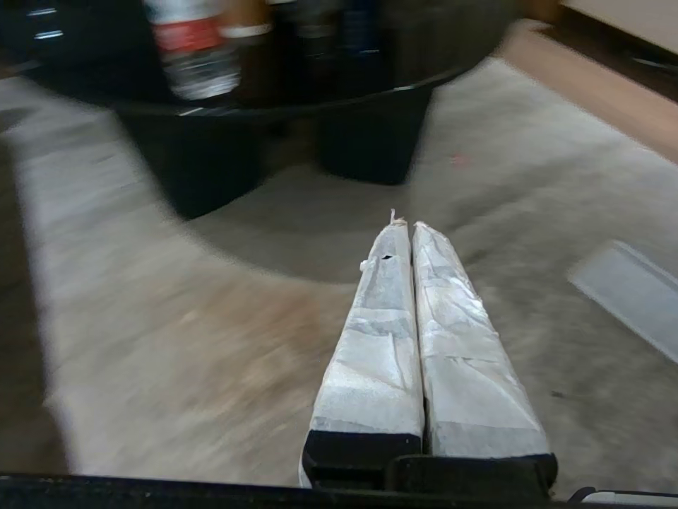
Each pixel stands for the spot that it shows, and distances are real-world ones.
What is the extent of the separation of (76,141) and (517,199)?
3.877ft

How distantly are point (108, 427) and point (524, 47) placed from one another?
69.97 inches

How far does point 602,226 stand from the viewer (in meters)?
1.034

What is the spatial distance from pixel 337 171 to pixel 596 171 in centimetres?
68.5

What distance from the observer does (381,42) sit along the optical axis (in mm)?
711

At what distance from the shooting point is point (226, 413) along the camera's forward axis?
0.759 meters

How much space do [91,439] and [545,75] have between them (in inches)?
64.70

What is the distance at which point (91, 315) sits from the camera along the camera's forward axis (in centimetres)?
89.7

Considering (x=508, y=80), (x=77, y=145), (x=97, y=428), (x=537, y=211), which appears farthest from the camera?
(x=508, y=80)

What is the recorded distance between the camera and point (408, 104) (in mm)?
951

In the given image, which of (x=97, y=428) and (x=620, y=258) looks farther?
(x=620, y=258)

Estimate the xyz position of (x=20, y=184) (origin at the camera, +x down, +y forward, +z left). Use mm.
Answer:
(-170, 1167, 781)

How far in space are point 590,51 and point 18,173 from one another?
188.9cm

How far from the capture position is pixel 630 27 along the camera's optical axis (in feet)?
4.993

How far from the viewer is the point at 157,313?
0.896 meters

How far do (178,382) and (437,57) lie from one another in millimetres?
677

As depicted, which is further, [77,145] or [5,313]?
[77,145]

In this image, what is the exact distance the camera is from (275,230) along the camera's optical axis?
1044 mm

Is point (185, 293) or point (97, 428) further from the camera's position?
point (185, 293)

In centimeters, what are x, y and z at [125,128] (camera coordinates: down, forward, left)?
(-22.8, 85.2, 38.6)

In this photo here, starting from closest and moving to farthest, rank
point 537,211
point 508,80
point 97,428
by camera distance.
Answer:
point 97,428 → point 537,211 → point 508,80

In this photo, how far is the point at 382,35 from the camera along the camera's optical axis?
72.7 cm

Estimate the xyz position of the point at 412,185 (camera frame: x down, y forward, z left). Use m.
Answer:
(-0.171, 1.141, -0.185)
